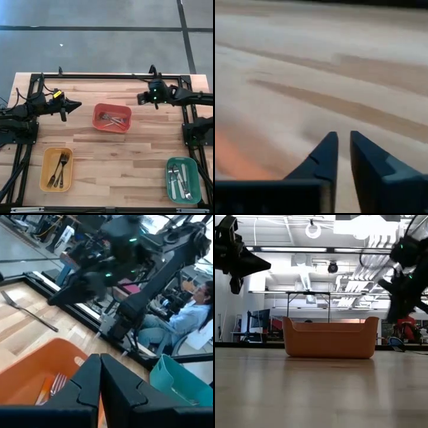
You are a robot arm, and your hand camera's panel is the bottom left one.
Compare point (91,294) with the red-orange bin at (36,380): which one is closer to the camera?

the red-orange bin at (36,380)

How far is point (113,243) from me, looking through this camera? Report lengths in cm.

40.2 cm

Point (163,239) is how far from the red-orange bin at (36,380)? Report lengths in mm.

427 mm

